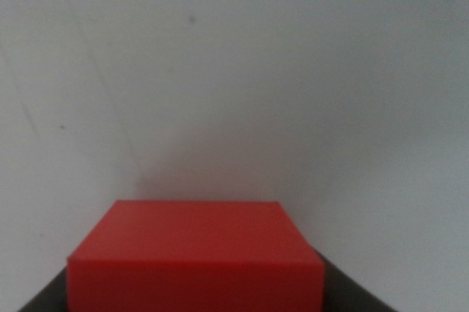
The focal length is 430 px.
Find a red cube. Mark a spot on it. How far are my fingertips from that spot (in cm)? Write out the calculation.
Where the fingertips would meet: at (194, 284), depth ~ 11.9 cm
Red cube: at (195, 272), depth ~ 9.2 cm
Forward = object depth - fingertip depth = 9.2 - 11.9 = -2.7 cm
Right of the fingertips ~ -0.1 cm
Down from the fingertips ~ -1.0 cm
Distance = sqrt(forward**2 + right**2 + down**2) = sqrt((-2.7)**2 + (-0.1)**2 + (-1.0)**2) = 2.9 cm
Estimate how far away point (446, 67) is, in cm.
13.7
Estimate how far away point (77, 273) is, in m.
0.09
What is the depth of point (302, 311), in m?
0.09
